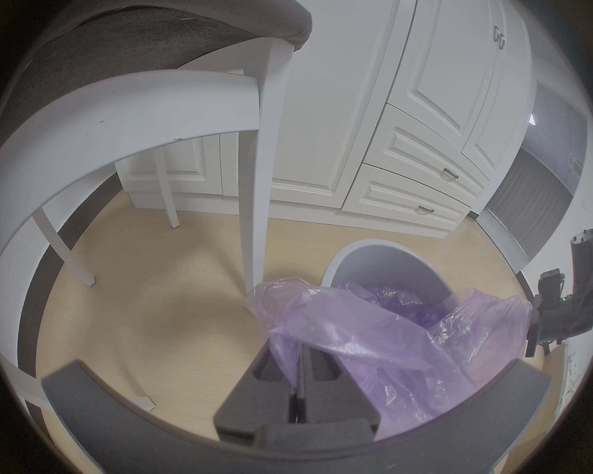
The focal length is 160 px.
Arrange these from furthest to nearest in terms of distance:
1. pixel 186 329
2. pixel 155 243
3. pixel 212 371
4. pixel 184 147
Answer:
1. pixel 155 243
2. pixel 184 147
3. pixel 186 329
4. pixel 212 371

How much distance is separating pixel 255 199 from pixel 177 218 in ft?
1.466

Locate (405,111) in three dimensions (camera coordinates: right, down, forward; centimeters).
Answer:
(30.1, -34.6, 31.1)

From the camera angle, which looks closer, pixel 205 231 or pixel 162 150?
pixel 162 150

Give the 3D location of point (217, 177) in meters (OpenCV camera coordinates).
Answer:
(-0.231, -0.176, 0.426)

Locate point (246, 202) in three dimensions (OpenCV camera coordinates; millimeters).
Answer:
(-51, -36, 158)

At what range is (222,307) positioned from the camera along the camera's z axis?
324 mm

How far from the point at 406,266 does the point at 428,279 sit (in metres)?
0.043

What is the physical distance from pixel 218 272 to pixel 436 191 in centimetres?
83.5

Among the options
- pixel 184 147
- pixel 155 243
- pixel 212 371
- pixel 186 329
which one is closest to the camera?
pixel 212 371

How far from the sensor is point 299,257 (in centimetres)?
47.9

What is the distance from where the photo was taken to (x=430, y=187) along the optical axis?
0.497 metres

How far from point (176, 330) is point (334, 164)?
1.890 ft

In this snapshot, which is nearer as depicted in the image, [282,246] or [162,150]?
[162,150]

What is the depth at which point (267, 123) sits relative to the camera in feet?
0.351

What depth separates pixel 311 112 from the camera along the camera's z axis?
0.326m

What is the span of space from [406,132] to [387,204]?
10.57 inches

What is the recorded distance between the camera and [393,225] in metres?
0.648

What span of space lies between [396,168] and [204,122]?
21.74 inches

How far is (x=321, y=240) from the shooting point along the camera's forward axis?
548 millimetres

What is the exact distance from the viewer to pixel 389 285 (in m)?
0.251

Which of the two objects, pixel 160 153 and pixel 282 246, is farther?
pixel 282 246

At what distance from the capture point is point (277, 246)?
49.1 centimetres
